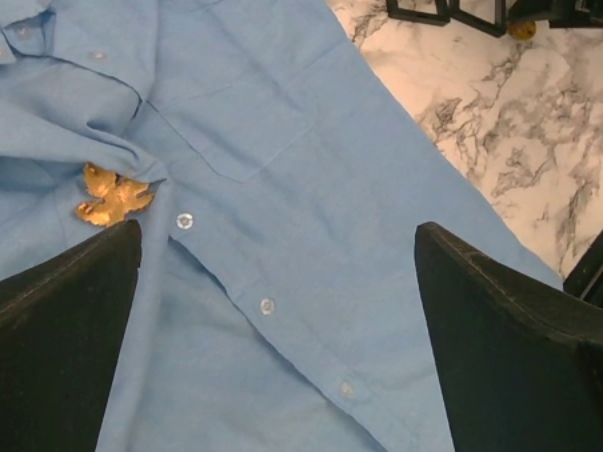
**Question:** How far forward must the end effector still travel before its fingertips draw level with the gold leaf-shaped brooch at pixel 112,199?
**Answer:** approximately 10.1 centimetres

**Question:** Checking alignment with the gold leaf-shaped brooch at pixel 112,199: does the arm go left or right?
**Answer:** left

